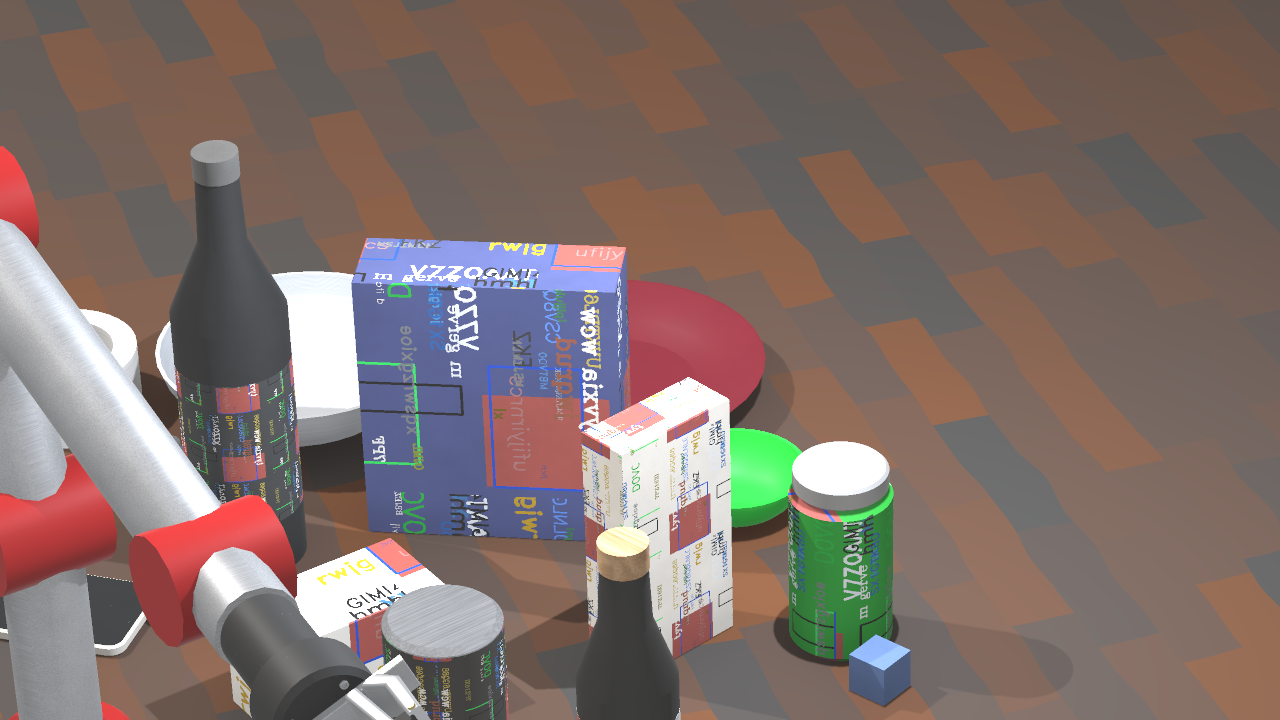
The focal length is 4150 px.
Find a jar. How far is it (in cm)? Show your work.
Position in the image: (840, 549)
Endpoints: (840, 441), (840, 660)
Size in pixels = 660 - 441 = 219 px
Physical size ≈ 14.0 cm
Distance = focal length * physical size / size in pixels = 4150 * 14.0 / 219 = 265.3 cm
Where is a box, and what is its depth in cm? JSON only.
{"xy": [671, 500], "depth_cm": 258.3}
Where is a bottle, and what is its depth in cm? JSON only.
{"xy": [626, 640], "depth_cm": 236.6}
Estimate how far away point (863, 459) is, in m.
2.600
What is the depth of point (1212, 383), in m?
2.910
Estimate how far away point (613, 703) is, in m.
2.375
